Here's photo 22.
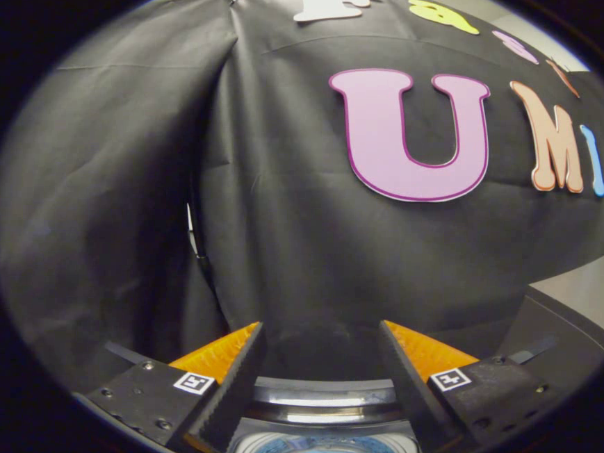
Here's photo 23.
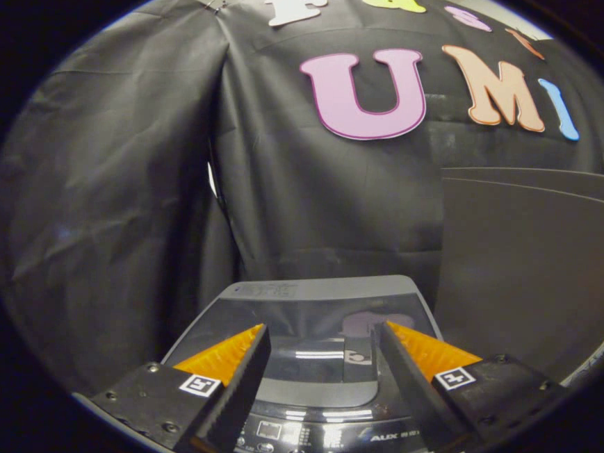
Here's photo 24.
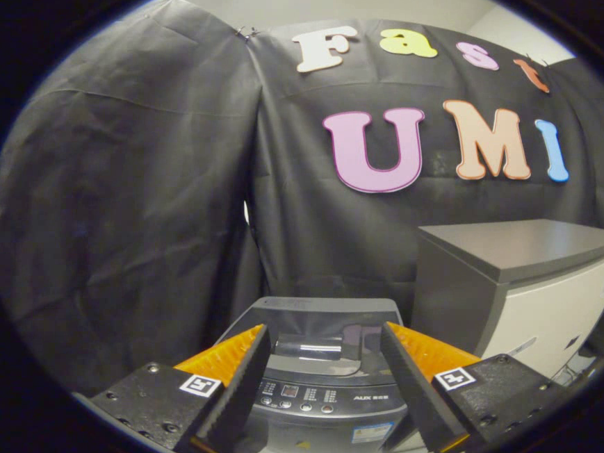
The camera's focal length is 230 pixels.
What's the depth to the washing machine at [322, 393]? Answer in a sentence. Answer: From the lens, the washing machine at [322, 393] is about 24.5 cm away.
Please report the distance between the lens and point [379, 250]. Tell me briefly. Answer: The scene depth at point [379, 250] is 55.5 cm.
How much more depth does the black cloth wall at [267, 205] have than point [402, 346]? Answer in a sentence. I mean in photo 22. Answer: From the camera, the black cloth wall at [267, 205] is more distant than point [402, 346] by 24.8 cm.
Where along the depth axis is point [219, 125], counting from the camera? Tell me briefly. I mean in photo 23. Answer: Point [219, 125] has a depth from the camera of 45.2 cm.
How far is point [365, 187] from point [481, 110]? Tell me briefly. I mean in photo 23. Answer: Point [365, 187] and point [481, 110] sit about 35.8 cm from each other.
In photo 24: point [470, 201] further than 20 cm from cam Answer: yes
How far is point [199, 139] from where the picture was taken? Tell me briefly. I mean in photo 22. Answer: The range from the camera to point [199, 139] is 33.1 cm.
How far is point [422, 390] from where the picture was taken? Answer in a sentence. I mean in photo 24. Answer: Seen from the camera, point [422, 390] lies at a depth of 5.8 cm.
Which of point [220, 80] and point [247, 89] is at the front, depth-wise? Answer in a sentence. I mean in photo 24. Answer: Comparing how far point [220, 80] and point [247, 89] are from the camera, the nearer is point [220, 80].
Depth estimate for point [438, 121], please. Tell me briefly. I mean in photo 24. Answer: Point [438, 121] sits 48.7 cm from the camera.
